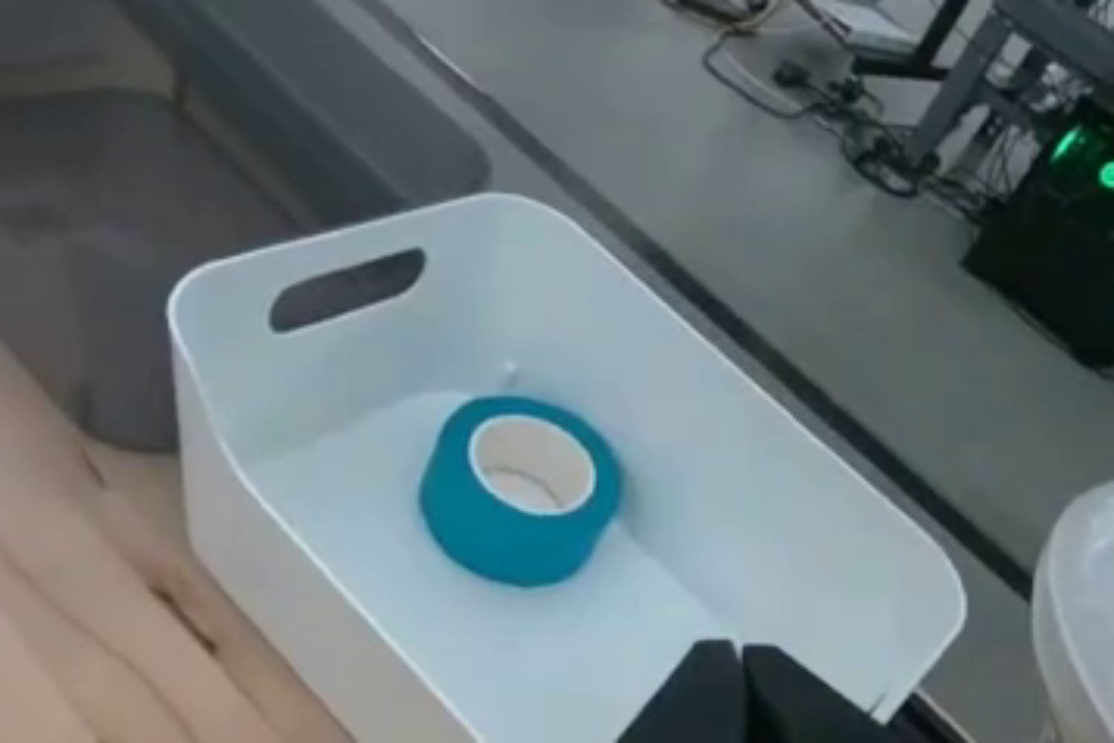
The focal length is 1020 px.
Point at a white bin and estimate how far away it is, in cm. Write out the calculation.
Location: (488, 679)
Endpoints: (318, 690), (709, 346)
Apparent size = sqrt((709 - 318)**2 + (690 - 346)**2) = 521 px
Real size ~ 15.1 cm
Distance = focal length * real size / apparent size = 1020 * 15.1 / 521 = 29.6 cm
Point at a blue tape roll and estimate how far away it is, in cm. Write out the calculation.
Location: (522, 485)
Endpoints: (433, 447), (603, 533)
Apparent size = sqrt((603 - 433)**2 + (533 - 447)**2) = 191 px
Real size ~ 6.0 cm
Distance = focal length * real size / apparent size = 1020 * 6.0 / 191 = 32.0 cm
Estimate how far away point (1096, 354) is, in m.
2.511
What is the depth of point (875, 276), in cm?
243.4
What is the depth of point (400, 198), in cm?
36.5
